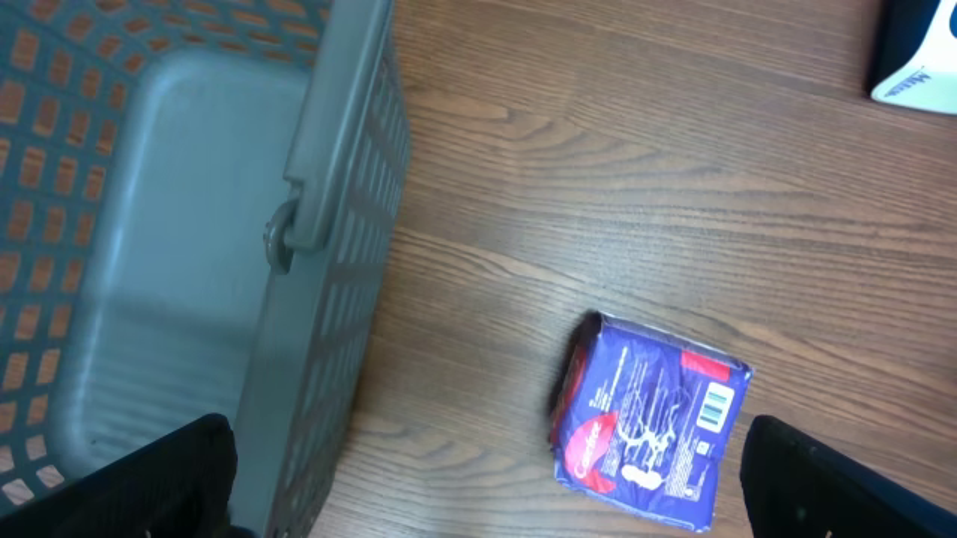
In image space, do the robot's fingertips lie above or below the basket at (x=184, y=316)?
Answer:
below
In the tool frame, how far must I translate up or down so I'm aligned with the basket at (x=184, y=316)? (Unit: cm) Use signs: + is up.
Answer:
-14.4
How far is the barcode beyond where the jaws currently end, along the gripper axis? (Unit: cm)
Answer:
20.2
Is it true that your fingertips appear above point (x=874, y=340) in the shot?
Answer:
no
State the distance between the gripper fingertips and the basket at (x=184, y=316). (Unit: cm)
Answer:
40.6
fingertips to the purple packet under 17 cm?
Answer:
no
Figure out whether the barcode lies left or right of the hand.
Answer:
right
